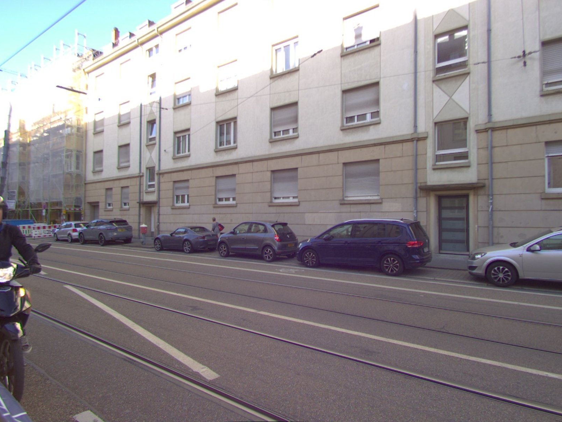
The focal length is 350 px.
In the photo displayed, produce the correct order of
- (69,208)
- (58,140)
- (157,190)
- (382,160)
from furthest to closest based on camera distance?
1. (69,208)
2. (58,140)
3. (157,190)
4. (382,160)

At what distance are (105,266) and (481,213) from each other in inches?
508

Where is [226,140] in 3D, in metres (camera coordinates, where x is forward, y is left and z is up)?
(20.62, 3.27, 4.04)

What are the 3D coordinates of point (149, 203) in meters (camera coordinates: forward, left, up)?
(24.00, 9.10, 0.52)

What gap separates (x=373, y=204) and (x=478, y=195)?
3836 millimetres

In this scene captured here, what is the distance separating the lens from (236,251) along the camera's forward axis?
14.4 meters

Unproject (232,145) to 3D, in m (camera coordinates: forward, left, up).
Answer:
(20.23, 2.84, 3.71)

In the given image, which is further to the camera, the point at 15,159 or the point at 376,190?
the point at 15,159

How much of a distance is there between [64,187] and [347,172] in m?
28.5

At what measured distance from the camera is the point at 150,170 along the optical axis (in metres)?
26.1

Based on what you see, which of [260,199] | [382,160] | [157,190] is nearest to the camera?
[382,160]

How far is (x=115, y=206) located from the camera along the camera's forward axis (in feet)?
90.1

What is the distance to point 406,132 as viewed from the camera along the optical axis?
14.2 m

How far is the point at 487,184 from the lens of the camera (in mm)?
12471

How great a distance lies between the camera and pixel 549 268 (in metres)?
8.33

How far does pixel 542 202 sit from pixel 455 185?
2.54 m

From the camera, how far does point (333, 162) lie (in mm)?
16041

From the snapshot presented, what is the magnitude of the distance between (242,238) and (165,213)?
11242 millimetres

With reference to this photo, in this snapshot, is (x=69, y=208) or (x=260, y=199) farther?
(x=69, y=208)

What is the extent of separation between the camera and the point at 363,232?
11147 millimetres

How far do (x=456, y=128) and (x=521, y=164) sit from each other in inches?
166

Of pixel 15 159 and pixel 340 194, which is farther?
pixel 15 159

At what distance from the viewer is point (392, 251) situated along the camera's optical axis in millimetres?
10310
